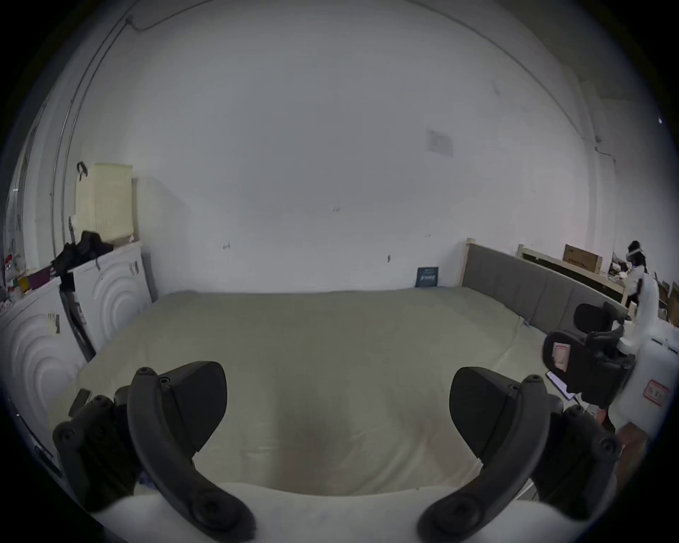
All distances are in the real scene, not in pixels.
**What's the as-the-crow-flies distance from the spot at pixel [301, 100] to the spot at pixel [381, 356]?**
52.9 in

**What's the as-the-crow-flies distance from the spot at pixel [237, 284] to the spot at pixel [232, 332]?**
19.2 in

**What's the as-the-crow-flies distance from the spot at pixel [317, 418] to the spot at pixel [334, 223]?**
37.9 in

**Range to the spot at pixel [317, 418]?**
15.5 in

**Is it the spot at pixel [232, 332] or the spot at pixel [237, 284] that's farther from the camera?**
The spot at pixel [237, 284]

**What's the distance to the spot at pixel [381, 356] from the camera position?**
24.8 in

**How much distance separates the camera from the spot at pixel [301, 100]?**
34.0 in

